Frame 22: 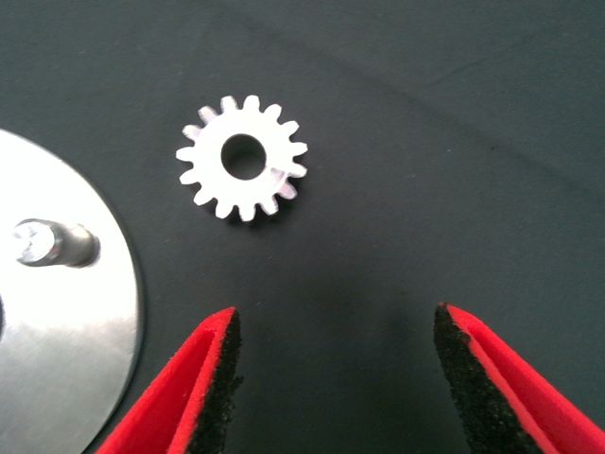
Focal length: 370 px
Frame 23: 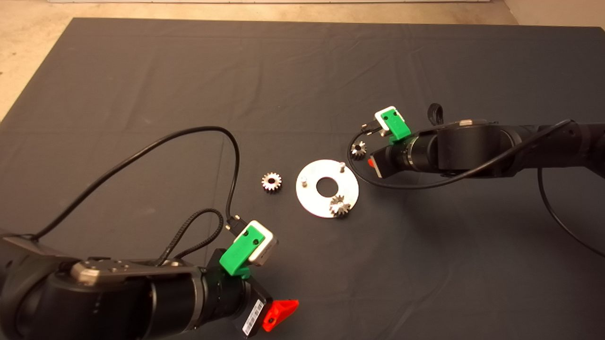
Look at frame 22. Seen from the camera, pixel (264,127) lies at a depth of 11.8 cm.
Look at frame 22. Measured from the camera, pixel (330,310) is 14.2 cm away.
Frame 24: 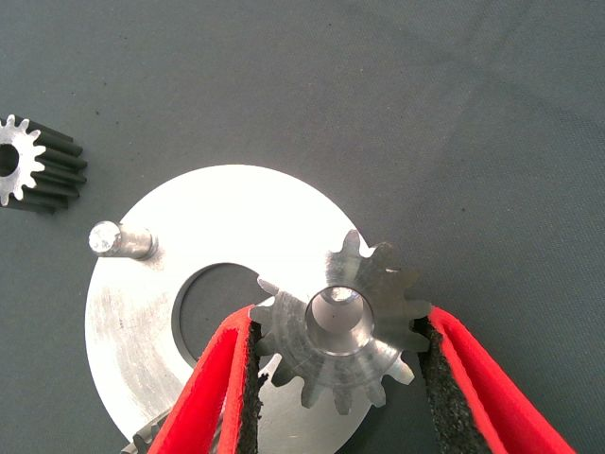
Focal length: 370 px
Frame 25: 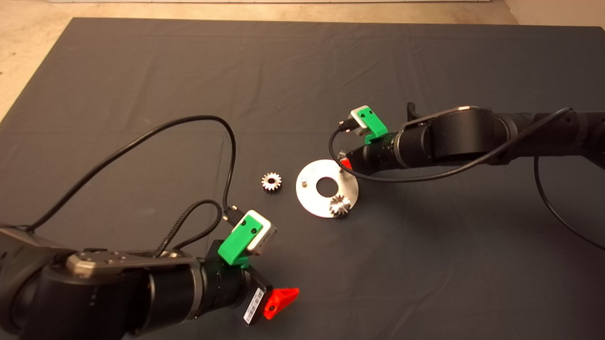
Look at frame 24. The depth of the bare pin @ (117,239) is 14.0 cm.
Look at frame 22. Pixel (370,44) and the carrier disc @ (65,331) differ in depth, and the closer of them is the carrier disc @ (65,331).
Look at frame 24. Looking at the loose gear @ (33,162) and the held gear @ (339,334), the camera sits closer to the held gear.
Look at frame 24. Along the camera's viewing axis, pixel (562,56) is 15.1 cm out.
